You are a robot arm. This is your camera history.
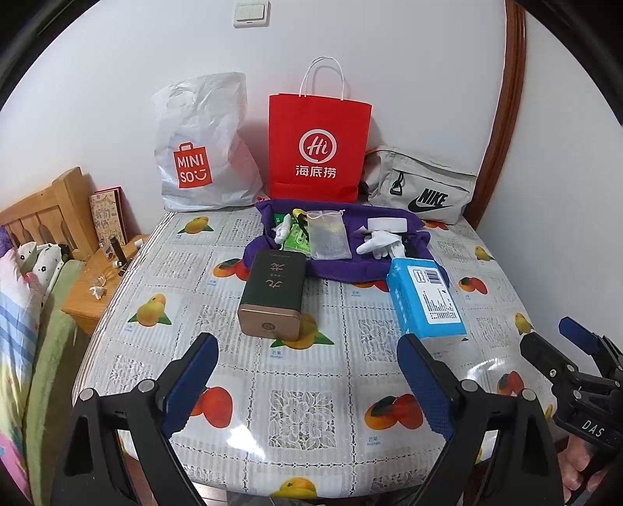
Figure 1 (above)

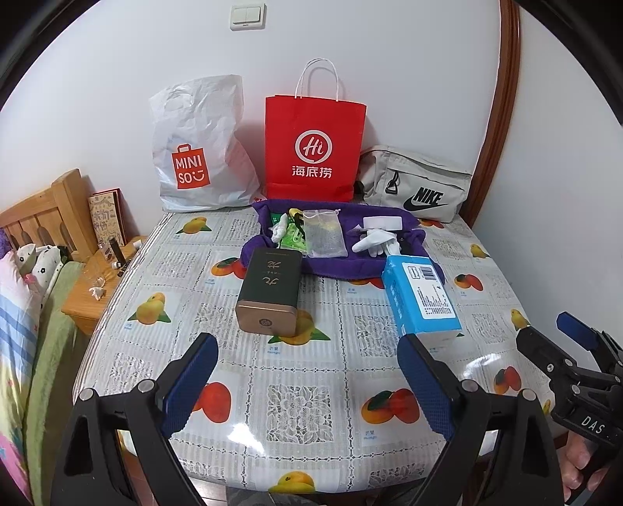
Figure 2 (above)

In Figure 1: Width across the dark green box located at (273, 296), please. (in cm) about 7.8 cm
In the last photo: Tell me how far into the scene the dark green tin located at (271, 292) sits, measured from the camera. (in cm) about 31.1 cm
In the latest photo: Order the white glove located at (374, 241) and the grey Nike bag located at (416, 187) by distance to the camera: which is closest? the white glove
